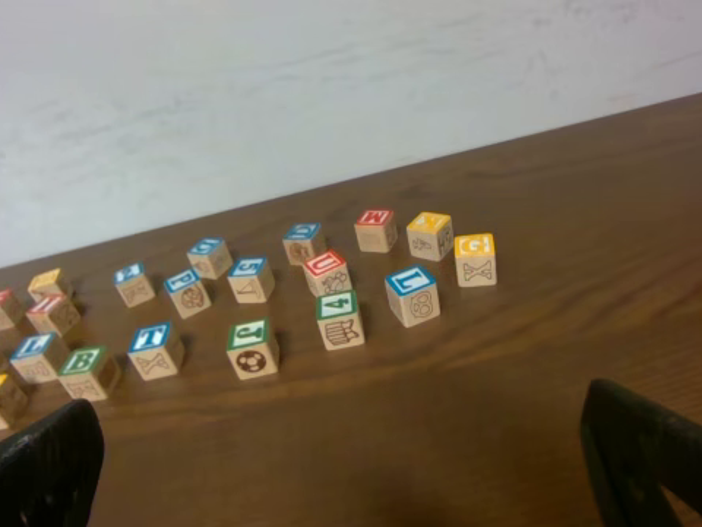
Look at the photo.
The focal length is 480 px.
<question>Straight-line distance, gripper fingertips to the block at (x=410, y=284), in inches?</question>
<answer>I'd put it at 10.4 in.</answer>
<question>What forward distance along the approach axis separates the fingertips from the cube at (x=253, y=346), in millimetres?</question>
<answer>It's 209 mm.</answer>
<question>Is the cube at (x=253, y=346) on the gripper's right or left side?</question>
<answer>Left, that's it.</answer>
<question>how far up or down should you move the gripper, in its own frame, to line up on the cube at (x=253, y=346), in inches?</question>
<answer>Move the gripper 4.8 in down.</answer>
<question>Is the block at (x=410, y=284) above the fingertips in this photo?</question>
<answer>Yes.</answer>
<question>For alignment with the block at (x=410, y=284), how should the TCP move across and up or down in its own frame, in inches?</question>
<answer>Move 2.3 in right and 3.5 in down.</answer>
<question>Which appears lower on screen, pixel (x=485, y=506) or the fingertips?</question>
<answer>Pixel (x=485, y=506) is lower in the image.</answer>
